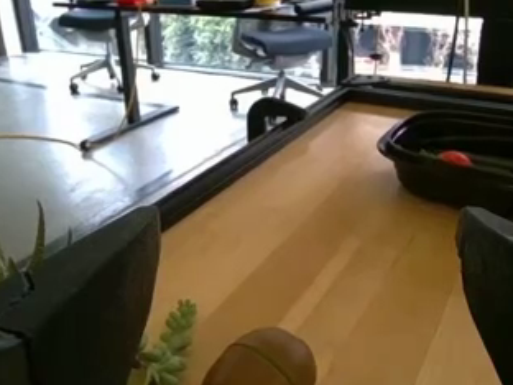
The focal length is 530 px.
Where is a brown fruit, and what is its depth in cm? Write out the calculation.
Pixel: (260, 380)
Edge pixels: (204, 379), (314, 379)
Span in the image = 314 - 204 = 110 px
True span ≈ 5.7 cm
Depth = focal length × true span / span in the image = 530 × 5.7 / 110 = 27.5 cm
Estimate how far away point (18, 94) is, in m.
3.512
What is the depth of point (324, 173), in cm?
57.7
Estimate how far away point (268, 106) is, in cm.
71.2
